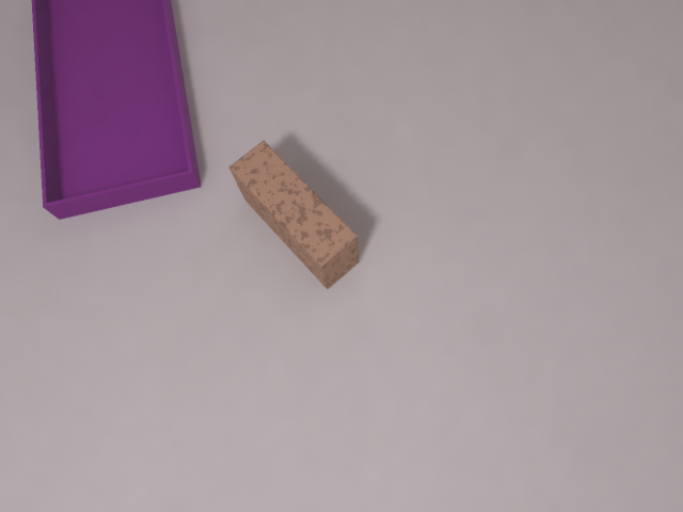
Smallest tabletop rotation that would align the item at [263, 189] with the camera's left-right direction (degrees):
49
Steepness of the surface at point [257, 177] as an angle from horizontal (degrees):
0
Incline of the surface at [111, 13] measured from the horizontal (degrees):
0
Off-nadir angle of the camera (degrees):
20
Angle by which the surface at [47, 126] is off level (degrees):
89
